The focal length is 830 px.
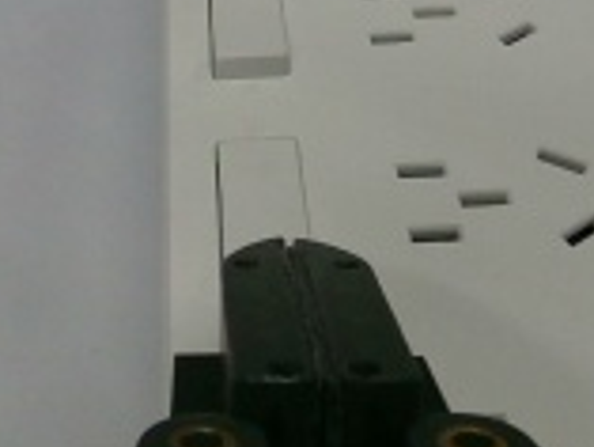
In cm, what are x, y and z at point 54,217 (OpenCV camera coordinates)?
(-4.8, -0.1, 15.8)

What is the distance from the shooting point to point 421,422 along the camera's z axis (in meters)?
0.074

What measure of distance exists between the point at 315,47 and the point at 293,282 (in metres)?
0.071

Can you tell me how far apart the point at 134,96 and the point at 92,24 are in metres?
0.026

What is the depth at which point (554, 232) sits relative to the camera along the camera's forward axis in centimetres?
13.1

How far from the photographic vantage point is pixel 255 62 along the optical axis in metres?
0.148

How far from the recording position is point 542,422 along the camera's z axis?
0.370 ft

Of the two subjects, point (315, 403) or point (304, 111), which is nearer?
point (315, 403)

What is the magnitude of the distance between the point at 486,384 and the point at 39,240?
0.087m

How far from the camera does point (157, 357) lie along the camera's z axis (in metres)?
0.142

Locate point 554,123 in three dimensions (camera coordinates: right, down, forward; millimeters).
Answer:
(43, -17, 144)

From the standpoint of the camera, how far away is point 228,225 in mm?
129

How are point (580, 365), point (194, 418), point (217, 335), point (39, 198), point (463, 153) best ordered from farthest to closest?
point (39, 198), point (463, 153), point (580, 365), point (217, 335), point (194, 418)

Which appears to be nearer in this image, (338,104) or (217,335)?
(217,335)

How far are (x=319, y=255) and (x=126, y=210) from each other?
72 millimetres

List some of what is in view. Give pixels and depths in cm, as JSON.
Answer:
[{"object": "white power strip", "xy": [474, 89], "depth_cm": 14.8}]

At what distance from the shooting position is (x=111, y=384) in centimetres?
13.9

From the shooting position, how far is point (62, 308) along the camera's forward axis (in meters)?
0.147
